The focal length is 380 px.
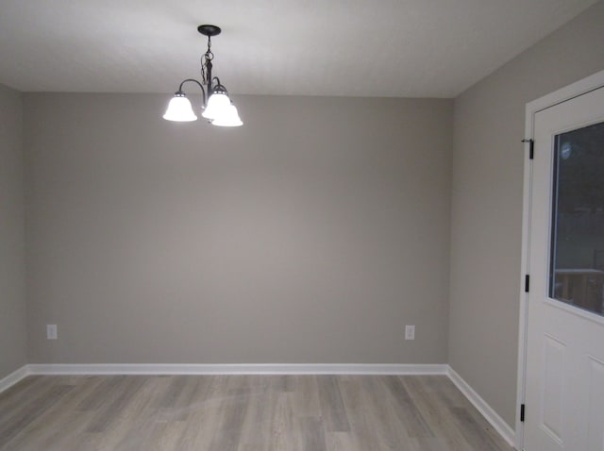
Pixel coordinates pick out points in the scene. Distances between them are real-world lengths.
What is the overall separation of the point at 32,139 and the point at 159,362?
231 centimetres

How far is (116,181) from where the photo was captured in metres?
3.41

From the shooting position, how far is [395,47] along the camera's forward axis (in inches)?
93.5

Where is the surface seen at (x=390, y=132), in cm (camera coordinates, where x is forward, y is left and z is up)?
(345, -81, 85)

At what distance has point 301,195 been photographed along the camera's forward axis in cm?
346

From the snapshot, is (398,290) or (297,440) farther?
(398,290)

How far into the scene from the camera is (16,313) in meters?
3.33

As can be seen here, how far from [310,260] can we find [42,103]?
277 cm

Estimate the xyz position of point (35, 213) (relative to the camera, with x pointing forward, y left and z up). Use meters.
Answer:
(3.40, 2.40, 0.11)

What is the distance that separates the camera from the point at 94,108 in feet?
11.1

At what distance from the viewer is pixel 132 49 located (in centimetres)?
245

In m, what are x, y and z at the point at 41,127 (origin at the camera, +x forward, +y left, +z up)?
(3.37, 2.32, 0.87)

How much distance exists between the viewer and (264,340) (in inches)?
138

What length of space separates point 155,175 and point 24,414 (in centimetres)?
208

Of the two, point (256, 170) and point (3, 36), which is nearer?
point (3, 36)

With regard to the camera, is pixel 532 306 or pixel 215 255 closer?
pixel 532 306

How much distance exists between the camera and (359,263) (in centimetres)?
350

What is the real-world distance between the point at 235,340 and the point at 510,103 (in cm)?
292

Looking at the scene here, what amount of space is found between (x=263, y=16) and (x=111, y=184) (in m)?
2.19

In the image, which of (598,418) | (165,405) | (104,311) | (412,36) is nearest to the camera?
(598,418)

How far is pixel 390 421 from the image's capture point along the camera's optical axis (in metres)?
2.75

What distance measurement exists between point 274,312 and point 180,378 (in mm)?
1009

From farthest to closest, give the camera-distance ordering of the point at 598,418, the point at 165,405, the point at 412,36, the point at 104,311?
the point at 104,311
the point at 165,405
the point at 412,36
the point at 598,418
